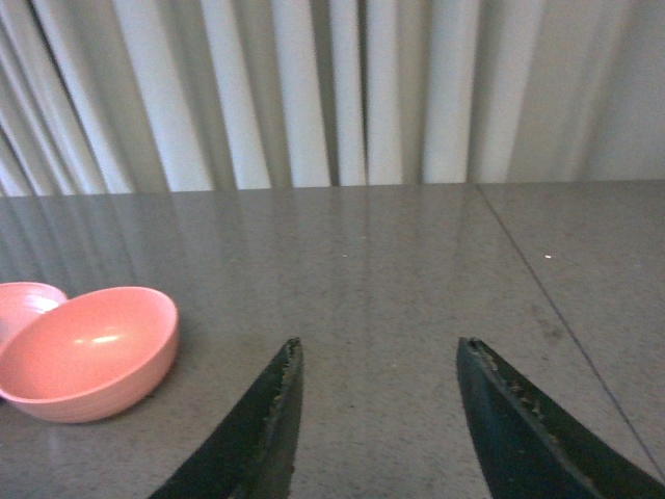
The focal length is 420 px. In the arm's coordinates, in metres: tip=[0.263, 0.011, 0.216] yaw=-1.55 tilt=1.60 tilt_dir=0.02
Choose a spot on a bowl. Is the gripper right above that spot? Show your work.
Bowl: at (96, 353)
Spot straight below the gripper: below the picture
Error right in the picture ≈ -0.231 m
Error up in the picture ≈ 0.199 m
Picture right, in the arm's axes = (cos(yaw), sin(yaw)) = (cos(-1.55), sin(-1.55)) = (0.021, -1.000)
Picture up, in the arm's axes = (-sin(yaw), cos(yaw)) = (1.000, 0.021)
Move = error right · picture right + error up · picture up = -0.231 · (0.021, -1.000) + 0.199 · (1.000, 0.021) = (0.194, 0.235) m
Target = tip + move = (0.263, 0.011) + (0.194, 0.235) = (0.457, 0.246) m
Length of the move = √(0.194² + 0.235²) = 0.305 m
Lined up (within 0.02 m)? 0.305 ≥ 0.02, so no
